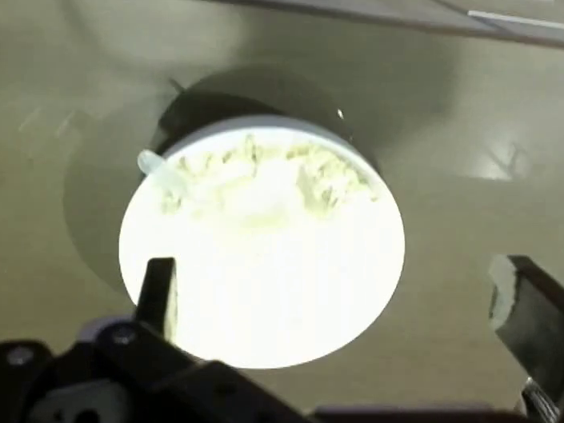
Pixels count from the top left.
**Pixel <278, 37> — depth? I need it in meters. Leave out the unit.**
0.353

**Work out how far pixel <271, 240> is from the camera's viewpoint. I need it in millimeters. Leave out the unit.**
352

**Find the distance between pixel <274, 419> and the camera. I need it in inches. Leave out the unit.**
3.3

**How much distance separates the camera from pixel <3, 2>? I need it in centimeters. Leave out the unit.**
32.9

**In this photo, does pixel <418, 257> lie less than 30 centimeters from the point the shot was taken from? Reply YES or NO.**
NO.

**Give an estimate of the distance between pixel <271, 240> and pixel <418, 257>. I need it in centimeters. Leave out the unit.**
12.9

